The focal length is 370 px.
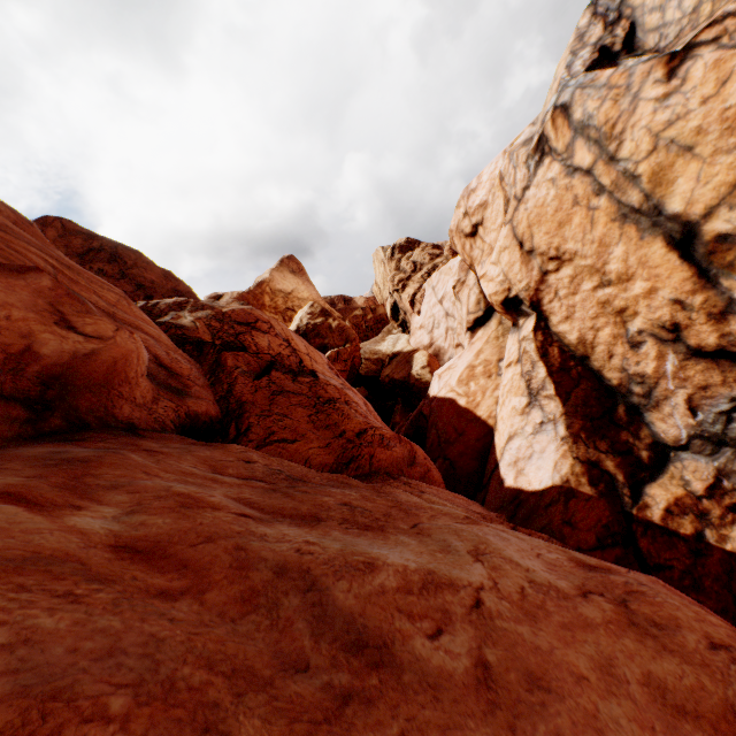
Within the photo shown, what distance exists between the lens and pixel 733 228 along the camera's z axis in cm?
1025

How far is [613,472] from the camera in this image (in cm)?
1323

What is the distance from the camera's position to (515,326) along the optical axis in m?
18.2

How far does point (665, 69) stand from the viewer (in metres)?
10.7

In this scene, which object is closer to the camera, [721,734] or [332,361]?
[721,734]

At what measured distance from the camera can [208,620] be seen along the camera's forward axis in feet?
10.5

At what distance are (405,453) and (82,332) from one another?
1149cm

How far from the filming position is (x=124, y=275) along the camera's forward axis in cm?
3269

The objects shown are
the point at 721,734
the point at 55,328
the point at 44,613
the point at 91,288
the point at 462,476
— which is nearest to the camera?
the point at 44,613

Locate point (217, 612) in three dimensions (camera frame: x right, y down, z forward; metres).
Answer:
(-1.36, 2.22, 3.34)

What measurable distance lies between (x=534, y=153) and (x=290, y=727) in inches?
717

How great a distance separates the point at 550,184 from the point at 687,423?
401 inches

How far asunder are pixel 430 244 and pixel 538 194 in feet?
150

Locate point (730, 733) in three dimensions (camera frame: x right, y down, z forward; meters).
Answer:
(4.05, 4.08, 4.11)

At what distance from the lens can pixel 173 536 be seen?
4.05 metres

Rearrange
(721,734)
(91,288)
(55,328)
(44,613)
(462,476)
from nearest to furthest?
(44,613)
(721,734)
(55,328)
(91,288)
(462,476)

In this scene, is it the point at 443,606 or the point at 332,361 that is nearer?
the point at 443,606

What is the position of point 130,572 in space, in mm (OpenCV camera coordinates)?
(-2126, 1828, 3295)

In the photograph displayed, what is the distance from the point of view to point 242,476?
7.34m

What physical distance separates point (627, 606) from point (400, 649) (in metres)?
4.40

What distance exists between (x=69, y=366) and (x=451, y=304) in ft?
115

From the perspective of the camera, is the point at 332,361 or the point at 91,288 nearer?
the point at 91,288

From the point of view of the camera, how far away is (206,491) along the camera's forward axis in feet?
18.1
